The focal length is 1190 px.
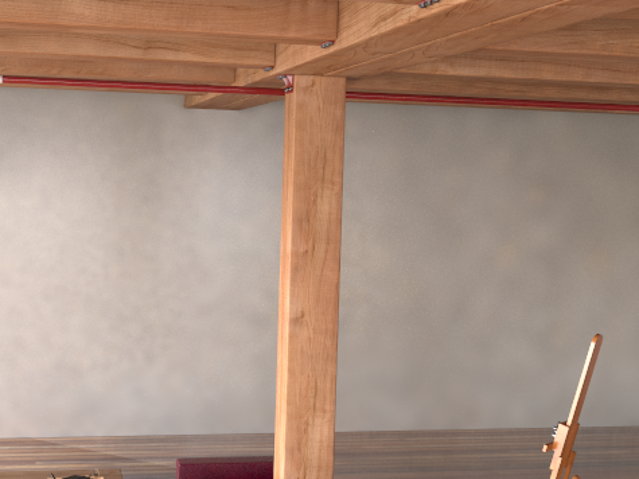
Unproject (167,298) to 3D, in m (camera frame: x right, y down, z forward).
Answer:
(-1.43, 0.55, 11.21)

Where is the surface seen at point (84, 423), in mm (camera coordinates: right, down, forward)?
(-2189, 1707, 11111)

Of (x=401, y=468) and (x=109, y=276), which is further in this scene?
(x=109, y=276)

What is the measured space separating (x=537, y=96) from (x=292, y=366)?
9.89 feet

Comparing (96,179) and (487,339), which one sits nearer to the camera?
(96,179)

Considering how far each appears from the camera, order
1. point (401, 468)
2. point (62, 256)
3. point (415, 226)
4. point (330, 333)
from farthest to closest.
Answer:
1. point (415, 226)
2. point (62, 256)
3. point (401, 468)
4. point (330, 333)

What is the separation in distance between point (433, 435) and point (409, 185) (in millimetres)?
2452

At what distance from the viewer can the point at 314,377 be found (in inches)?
265

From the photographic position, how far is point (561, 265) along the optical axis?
12.1m

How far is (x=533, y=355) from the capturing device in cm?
1206

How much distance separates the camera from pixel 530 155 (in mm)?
11910

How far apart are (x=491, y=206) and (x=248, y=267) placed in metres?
2.51

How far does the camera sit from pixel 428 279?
1176 centimetres

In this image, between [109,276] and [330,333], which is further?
[109,276]

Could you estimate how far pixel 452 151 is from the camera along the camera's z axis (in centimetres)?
1173

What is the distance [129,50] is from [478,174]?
6.01 m

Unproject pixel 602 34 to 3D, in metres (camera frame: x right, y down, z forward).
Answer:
(1.28, -0.93, 5.40)

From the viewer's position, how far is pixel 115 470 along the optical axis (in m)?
7.81

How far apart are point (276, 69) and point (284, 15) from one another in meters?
1.46

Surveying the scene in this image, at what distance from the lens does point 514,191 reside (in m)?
11.9

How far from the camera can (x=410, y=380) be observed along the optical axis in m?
11.8

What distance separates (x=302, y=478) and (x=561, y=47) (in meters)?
2.87

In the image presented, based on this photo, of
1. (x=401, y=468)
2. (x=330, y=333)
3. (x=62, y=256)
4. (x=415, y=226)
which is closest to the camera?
(x=330, y=333)
